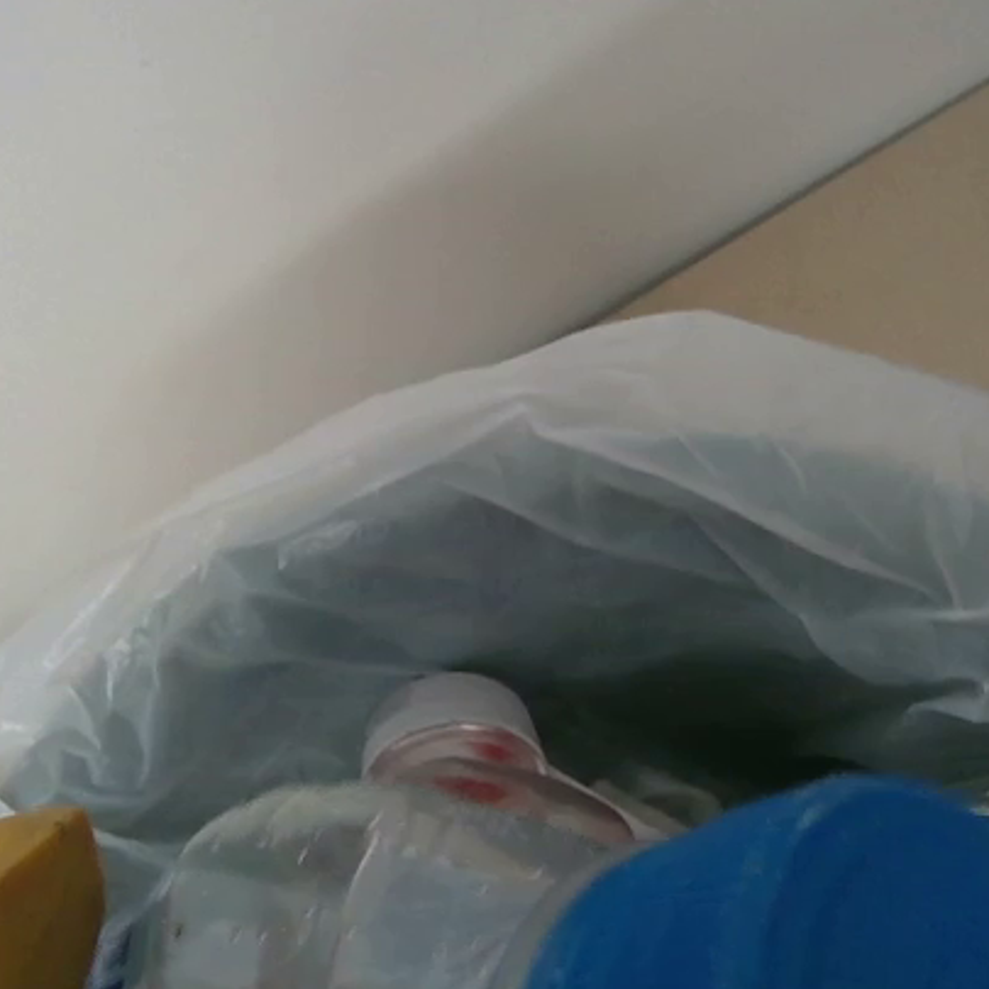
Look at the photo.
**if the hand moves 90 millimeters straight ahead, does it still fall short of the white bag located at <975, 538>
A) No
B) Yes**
A)

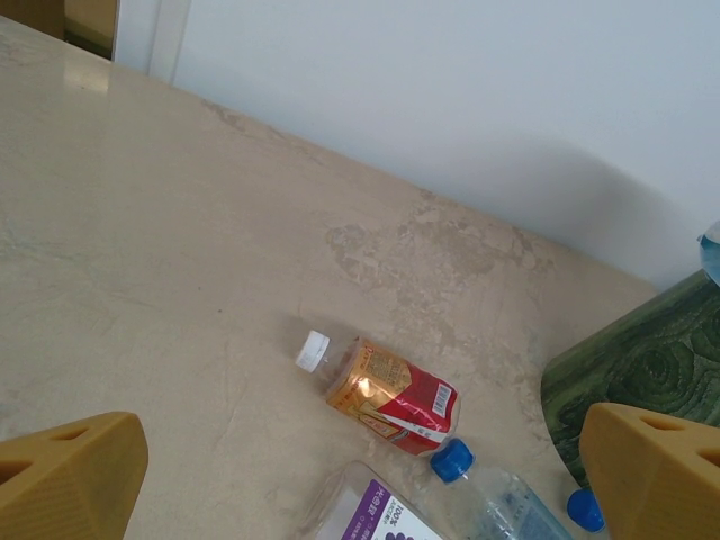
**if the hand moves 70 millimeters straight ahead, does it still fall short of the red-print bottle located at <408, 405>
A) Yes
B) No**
A)

